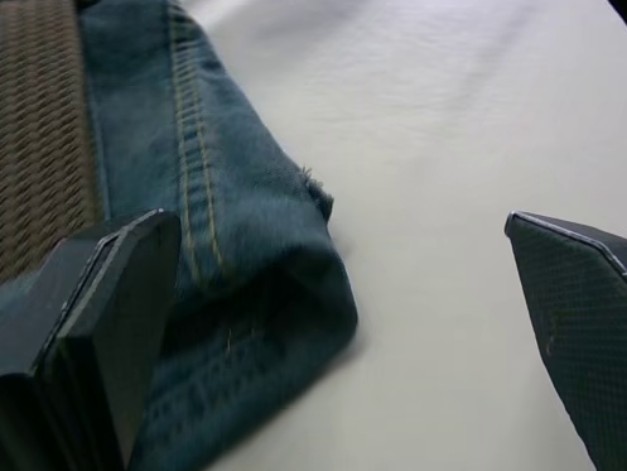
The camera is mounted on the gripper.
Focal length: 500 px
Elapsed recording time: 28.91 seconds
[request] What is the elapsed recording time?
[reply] The elapsed recording time is 28.91 seconds.
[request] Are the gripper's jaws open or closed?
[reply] Open
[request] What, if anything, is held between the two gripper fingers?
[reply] Nothing is clamped between them
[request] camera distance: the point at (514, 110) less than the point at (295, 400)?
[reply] no
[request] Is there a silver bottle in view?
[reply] No, there isn't
